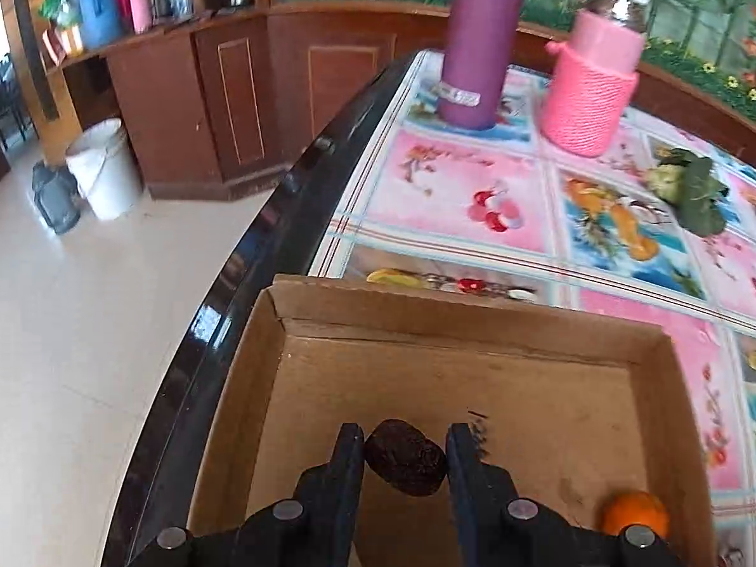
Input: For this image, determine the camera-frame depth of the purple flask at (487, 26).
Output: 25.2 cm
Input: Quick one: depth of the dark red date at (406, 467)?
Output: 11.7 cm
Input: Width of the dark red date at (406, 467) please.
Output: 2.8 cm
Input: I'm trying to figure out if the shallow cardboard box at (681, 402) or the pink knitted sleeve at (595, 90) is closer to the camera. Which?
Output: the shallow cardboard box
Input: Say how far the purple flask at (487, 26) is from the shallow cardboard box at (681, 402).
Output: 31.7 cm
